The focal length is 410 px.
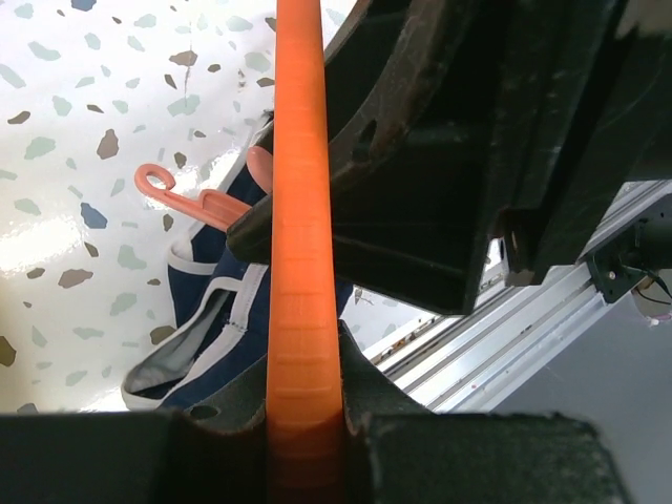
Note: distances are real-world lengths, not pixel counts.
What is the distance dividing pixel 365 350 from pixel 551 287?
242mm

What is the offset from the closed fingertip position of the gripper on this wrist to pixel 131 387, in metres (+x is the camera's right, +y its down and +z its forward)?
(-0.126, 0.060, 0.110)

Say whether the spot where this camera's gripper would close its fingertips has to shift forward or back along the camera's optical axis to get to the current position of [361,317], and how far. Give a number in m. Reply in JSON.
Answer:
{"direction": "forward", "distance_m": 0.220}

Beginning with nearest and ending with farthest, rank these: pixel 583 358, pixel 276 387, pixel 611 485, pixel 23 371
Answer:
pixel 611 485, pixel 276 387, pixel 23 371, pixel 583 358

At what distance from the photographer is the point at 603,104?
0.208 ft

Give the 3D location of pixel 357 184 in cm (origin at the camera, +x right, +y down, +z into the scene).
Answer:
(0.3, -1.6, 9.3)

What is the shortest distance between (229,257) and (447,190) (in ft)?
0.699

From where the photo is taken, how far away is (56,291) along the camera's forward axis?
0.909 ft

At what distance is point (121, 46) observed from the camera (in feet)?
0.978

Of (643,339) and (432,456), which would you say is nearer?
(432,456)

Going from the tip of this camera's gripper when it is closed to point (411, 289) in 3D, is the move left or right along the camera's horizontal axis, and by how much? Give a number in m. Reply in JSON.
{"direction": "right", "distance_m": 0.029}

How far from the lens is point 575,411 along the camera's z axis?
1.541 ft

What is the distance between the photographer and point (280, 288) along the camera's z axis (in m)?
0.072

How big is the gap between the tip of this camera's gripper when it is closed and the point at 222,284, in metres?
0.139

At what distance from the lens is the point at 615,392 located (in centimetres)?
49.8

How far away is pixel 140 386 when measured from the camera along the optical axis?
0.852 ft

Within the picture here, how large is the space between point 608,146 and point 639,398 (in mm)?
591

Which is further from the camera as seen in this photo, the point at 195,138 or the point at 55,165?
the point at 195,138

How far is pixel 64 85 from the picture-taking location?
0.283 m

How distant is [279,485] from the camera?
0.064 m

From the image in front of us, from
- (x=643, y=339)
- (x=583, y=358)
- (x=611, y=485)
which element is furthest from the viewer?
(x=643, y=339)

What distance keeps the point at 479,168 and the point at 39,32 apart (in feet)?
1.098

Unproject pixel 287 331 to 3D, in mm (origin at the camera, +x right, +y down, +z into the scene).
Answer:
(-10, 13, 71)

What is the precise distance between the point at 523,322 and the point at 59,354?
425mm

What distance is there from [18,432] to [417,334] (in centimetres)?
37.9

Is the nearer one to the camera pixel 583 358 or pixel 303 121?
pixel 303 121

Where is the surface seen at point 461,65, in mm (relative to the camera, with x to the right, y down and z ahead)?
(20, -31, 67)
